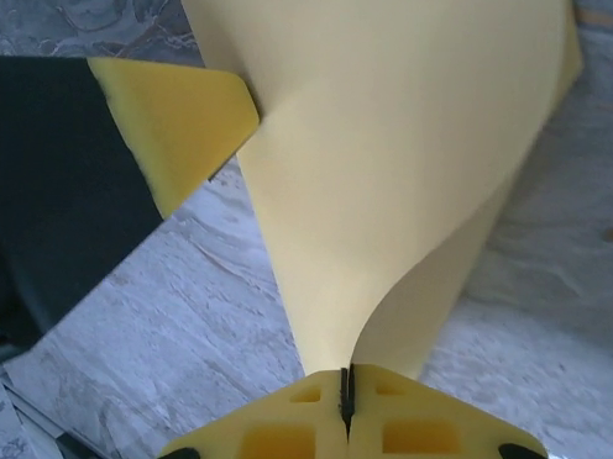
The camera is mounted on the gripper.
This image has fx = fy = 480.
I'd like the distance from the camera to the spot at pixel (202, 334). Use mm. 204 millimeters
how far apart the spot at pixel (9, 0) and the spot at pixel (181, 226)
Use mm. 128 millimeters
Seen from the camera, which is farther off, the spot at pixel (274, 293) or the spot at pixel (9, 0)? The spot at pixel (9, 0)
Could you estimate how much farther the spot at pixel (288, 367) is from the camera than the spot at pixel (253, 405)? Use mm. 91 millimeters
